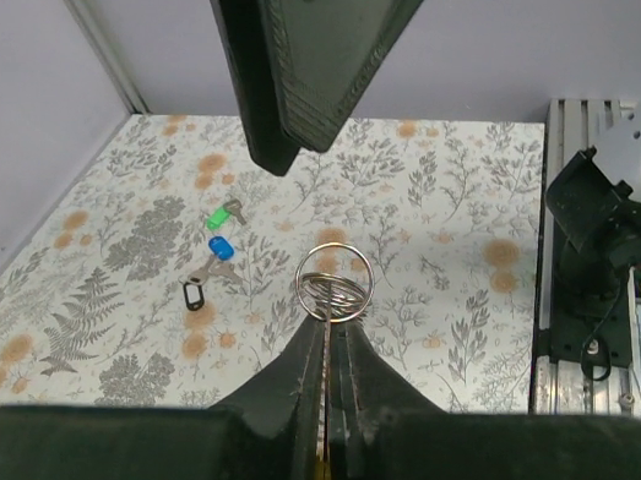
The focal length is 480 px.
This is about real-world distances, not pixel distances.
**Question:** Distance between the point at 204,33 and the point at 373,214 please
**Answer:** 0.426 meters.

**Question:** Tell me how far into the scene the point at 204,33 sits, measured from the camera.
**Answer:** 0.782 meters.

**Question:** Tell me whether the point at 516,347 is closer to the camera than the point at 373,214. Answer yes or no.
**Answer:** Yes.

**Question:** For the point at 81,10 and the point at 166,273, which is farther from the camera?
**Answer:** The point at 81,10.

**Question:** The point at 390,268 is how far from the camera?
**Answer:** 0.552 meters.

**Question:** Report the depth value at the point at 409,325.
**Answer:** 0.499 meters.

